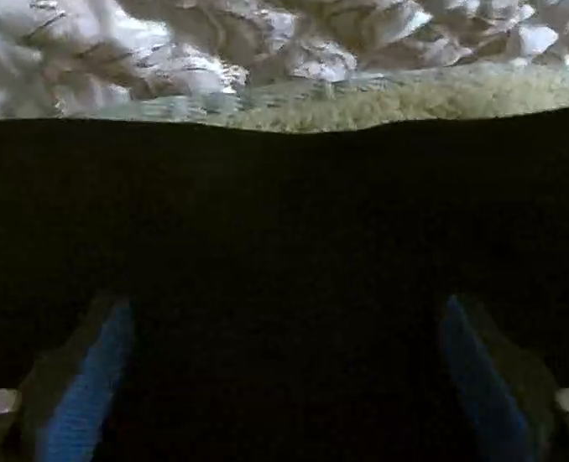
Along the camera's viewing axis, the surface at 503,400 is 0.08 metres out.
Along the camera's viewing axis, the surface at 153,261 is 0.12 metres out.
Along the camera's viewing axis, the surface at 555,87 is 0.14 metres out.
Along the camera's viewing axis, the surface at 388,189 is 0.12 metres out.
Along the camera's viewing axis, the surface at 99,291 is 0.11 metres out.
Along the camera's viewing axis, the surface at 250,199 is 0.13 metres out.
